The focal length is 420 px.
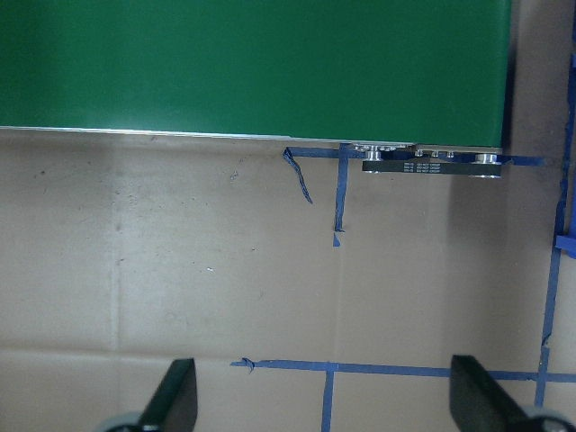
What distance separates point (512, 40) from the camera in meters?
0.437

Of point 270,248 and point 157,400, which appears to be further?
point 270,248

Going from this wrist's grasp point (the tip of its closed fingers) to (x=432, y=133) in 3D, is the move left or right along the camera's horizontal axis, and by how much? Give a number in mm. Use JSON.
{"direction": "right", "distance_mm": 117}

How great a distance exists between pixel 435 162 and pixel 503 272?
16.5cm

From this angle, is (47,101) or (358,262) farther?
(358,262)

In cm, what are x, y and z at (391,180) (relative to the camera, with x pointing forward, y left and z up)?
(45.4, -11.1, 3.9)

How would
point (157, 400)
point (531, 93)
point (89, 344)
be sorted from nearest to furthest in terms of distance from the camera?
point (157, 400) → point (531, 93) → point (89, 344)

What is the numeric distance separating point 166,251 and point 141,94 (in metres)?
0.173

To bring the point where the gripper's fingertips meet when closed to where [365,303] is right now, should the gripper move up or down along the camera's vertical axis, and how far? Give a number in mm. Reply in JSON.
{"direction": "down", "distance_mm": 40}

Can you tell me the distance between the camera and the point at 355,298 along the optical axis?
1.530 feet

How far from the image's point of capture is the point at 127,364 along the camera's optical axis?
479 mm

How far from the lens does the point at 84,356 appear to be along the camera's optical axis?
1.574 ft

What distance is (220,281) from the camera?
46.8 cm

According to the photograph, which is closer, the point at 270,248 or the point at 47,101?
the point at 47,101

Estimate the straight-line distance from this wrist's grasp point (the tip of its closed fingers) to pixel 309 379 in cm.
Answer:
34.1

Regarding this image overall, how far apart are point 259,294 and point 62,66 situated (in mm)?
298

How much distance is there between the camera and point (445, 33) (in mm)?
371

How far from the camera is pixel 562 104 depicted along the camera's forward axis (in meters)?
0.442

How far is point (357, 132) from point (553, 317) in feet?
1.012

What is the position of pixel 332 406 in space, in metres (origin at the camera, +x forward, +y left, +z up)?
(0.478, -0.049, -0.217)

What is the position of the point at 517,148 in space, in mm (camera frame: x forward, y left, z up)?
(447, -243, 73)

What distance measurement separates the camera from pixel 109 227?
1.529 ft

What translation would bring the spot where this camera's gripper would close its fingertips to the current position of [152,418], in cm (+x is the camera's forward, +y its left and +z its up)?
(-4.9, 4.8, 0.4)

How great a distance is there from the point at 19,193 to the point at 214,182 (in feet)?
0.720

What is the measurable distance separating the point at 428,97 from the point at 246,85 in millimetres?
165

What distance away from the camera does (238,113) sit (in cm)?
38.2

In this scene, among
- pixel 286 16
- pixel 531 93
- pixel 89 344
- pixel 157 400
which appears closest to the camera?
pixel 157 400
